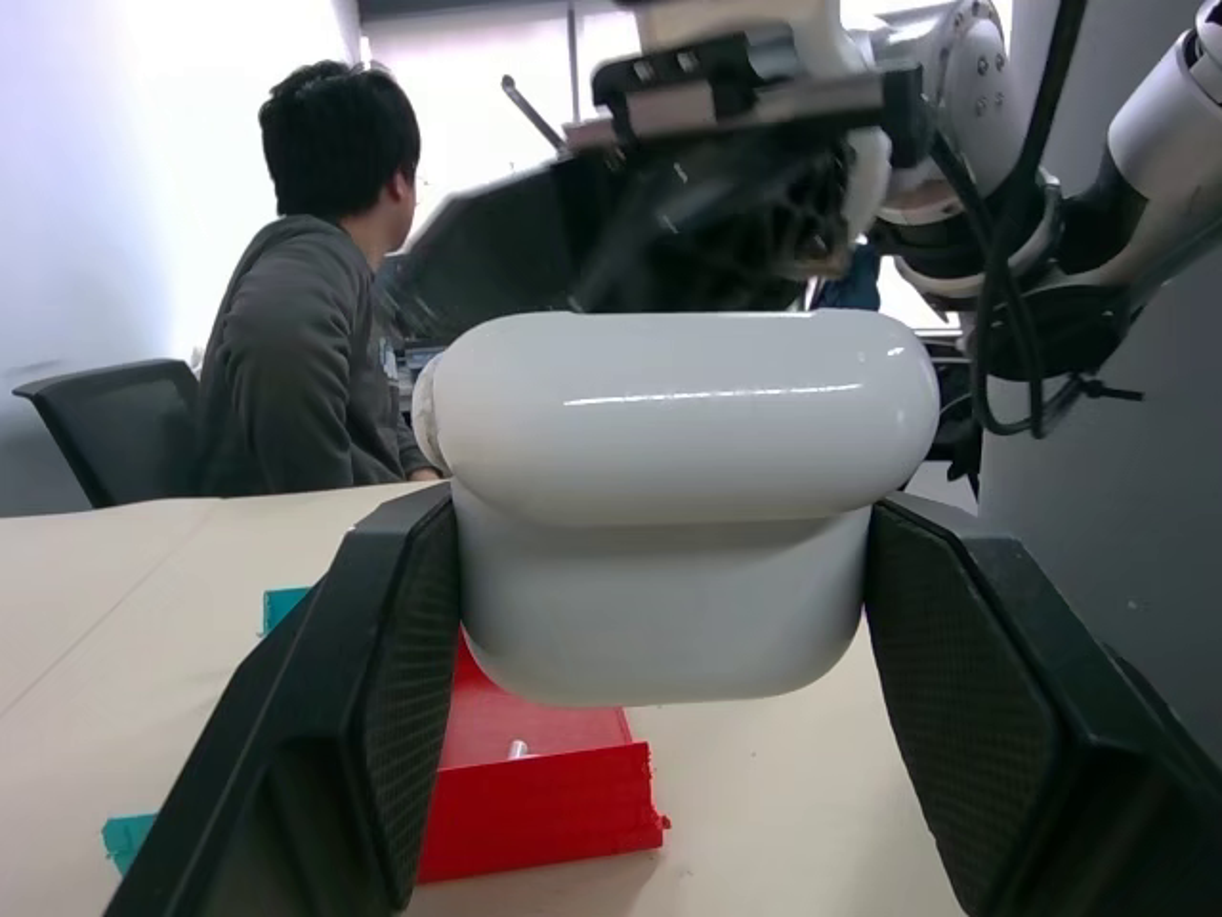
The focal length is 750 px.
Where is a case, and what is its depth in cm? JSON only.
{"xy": [669, 497], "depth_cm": 7.9}
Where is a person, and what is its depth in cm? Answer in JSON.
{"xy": [316, 325], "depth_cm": 85.4}
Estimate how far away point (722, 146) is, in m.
0.146
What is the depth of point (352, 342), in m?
0.889
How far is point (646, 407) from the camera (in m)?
0.077
